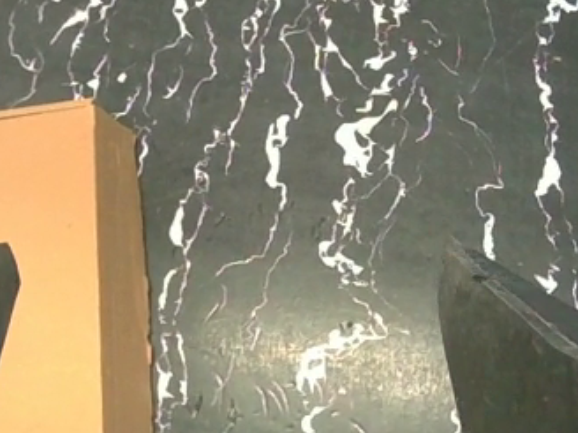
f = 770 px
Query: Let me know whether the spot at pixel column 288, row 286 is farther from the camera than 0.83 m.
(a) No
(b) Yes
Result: a
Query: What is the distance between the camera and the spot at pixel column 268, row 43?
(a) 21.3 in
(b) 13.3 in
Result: a
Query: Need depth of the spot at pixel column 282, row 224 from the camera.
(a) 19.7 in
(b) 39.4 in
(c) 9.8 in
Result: a
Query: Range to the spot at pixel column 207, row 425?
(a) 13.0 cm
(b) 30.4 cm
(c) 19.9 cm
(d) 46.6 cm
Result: d
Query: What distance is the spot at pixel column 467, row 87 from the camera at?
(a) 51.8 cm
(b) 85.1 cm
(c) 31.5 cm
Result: a
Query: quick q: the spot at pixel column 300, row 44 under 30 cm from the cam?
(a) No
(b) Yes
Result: a
